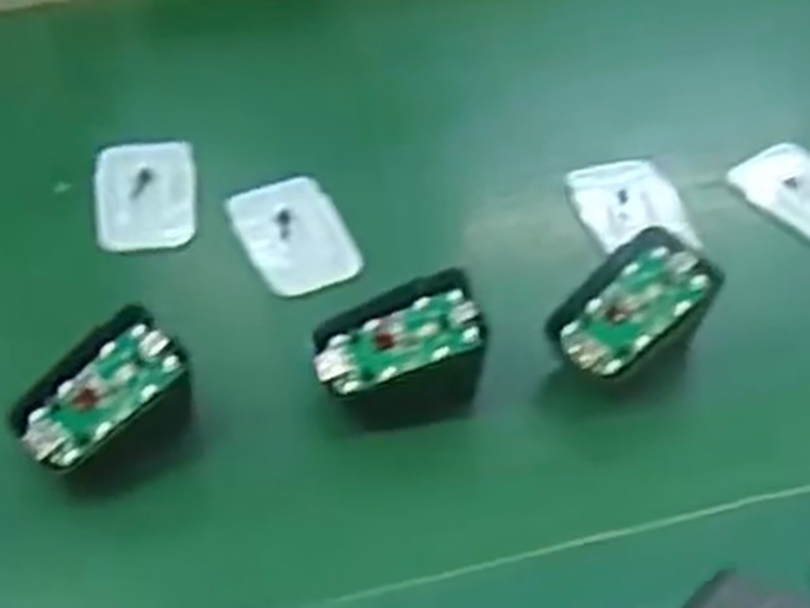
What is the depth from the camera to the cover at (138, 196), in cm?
55.5
